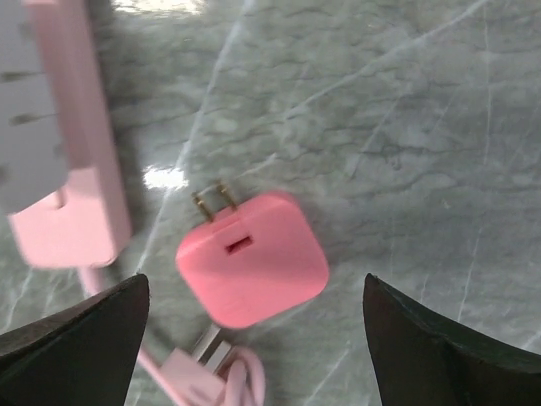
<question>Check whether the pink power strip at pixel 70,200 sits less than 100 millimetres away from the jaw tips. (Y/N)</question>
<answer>Y</answer>
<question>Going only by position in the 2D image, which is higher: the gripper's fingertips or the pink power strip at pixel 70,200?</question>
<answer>the pink power strip at pixel 70,200</answer>
